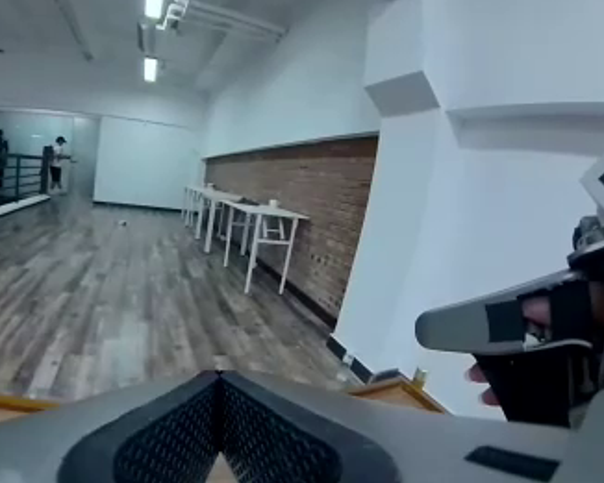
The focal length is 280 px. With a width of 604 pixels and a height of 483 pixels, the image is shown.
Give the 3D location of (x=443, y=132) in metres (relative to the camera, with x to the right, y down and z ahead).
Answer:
(0.715, -0.520, 1.351)

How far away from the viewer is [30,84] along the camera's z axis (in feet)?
10.462

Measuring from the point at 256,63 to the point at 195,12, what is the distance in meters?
1.193

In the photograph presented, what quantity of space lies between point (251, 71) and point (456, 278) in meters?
3.697

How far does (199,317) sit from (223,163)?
3652 millimetres

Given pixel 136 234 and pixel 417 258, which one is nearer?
pixel 417 258

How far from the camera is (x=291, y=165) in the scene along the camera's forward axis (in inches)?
112.81

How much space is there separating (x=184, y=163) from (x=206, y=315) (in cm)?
435.1

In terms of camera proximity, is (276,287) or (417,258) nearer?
(417,258)

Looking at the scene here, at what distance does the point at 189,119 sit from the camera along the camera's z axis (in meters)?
5.117

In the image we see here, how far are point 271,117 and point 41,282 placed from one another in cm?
282.1

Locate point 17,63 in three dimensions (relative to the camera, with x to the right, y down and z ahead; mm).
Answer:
(-4984, -3471, 2915)

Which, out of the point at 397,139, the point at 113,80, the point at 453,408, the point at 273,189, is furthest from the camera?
the point at 113,80

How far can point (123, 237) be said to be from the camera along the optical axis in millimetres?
3210

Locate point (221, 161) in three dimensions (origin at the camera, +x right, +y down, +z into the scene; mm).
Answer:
(-1417, -1474, 4881)

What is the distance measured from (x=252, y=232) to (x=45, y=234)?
2702mm

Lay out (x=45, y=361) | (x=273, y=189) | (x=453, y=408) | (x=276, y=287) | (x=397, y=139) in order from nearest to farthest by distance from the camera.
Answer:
(x=45, y=361)
(x=453, y=408)
(x=397, y=139)
(x=276, y=287)
(x=273, y=189)

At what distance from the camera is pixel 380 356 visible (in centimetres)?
151.7

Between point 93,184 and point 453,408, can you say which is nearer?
point 453,408

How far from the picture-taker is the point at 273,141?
296.3 cm

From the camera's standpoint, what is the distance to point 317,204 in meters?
2.482

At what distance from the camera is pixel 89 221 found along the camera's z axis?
11.834 feet

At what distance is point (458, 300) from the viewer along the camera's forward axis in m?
1.400
